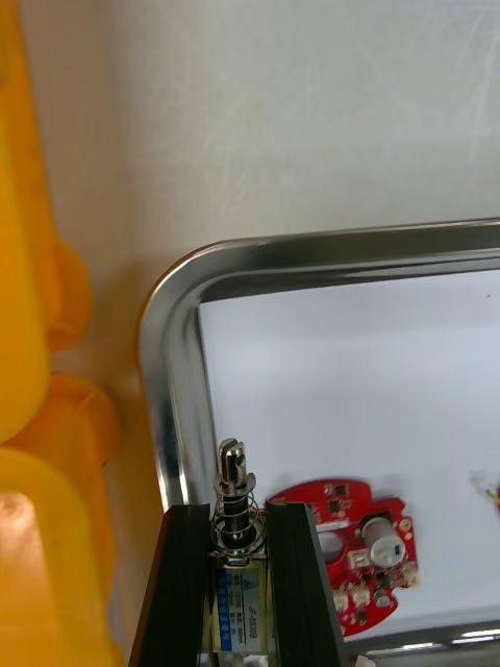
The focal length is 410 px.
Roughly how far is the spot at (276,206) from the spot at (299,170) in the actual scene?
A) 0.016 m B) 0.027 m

A)

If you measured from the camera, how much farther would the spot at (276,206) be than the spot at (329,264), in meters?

0.024 m

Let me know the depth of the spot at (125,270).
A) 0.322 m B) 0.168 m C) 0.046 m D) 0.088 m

B)

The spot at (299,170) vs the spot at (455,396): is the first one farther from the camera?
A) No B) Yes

A)

